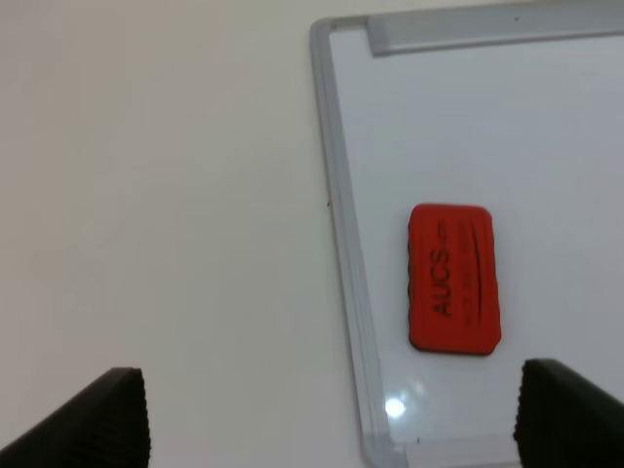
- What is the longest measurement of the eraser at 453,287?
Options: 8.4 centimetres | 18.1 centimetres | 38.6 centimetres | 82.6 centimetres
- 8.4 centimetres
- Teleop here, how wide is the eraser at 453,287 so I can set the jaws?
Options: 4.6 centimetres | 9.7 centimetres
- 4.6 centimetres
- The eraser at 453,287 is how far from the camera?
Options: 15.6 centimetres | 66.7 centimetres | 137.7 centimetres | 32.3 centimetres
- 32.3 centimetres
